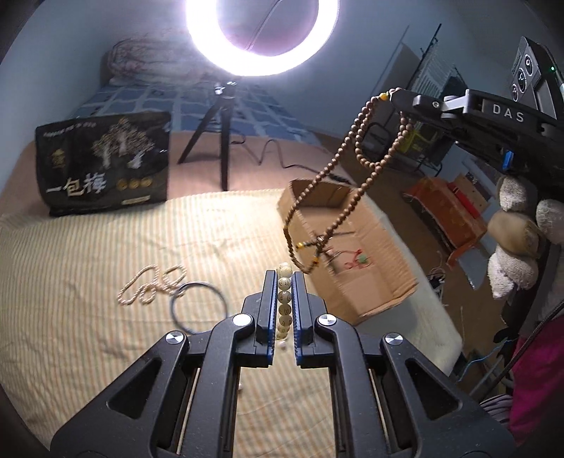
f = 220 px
farther from viewpoint the surface at (109, 293) vs the tripod at pixel (225, 141): the tripod at pixel (225, 141)
the surface at (220, 236) observed depth: 12.6 inches
closer to viewer the black snack bag at pixel (106, 166) vs the open cardboard box at pixel (370, 282): the black snack bag
the surface at (461, 150) distance from viewpoint: 88.3 inches
estimated depth of the surface at (405, 186): 74.1 inches
more distant: the surface at (448, 273) or the surface at (189, 284): the surface at (448, 273)
lens-to-surface at (448, 167) distance: 97.0 inches
